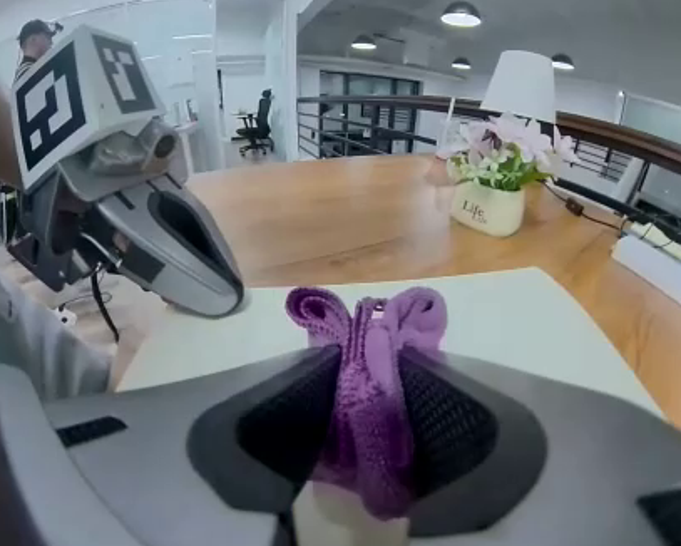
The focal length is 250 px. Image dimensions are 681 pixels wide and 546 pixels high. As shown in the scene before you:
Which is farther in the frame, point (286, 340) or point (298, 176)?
point (298, 176)

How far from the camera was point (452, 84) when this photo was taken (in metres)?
4.988

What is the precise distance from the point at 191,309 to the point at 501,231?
42.1 centimetres

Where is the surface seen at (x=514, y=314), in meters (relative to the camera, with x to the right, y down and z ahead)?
(0.126, 0.035, 0.164)

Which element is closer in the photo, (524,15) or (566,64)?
(524,15)

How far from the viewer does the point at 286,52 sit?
106.13 inches

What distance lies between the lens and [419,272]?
0.307 metres

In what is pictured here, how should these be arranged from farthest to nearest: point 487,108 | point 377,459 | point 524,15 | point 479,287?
point 524,15, point 487,108, point 479,287, point 377,459

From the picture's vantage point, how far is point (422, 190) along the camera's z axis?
1.785 ft

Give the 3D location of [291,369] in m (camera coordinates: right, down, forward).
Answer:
(-0.018, 0.035, 0.093)

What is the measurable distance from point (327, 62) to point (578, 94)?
5.803 meters

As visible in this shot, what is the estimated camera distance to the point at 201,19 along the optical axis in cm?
209.9

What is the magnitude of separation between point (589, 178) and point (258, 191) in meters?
6.888

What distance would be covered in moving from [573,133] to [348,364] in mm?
987

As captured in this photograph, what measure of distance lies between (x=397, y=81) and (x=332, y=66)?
171.2cm

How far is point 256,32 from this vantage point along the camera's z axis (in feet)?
11.206

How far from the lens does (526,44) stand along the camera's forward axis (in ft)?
9.852

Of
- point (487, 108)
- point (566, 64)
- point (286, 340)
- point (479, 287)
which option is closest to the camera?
point (286, 340)

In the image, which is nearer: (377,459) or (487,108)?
(377,459)

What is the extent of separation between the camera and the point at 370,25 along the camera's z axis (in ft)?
12.993

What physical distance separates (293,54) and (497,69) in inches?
138.78

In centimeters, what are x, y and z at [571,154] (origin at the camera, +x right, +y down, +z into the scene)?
(34.0, -16.1, 25.7)

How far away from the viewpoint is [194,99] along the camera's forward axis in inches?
104.87
